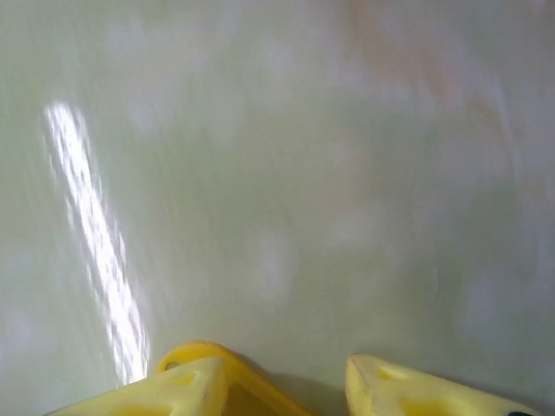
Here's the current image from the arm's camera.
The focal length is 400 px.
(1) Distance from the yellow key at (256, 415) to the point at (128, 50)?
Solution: About 0.091 meters, straight-line.
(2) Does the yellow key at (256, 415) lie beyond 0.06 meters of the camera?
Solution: Yes
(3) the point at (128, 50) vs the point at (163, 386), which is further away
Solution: That's the point at (128, 50).
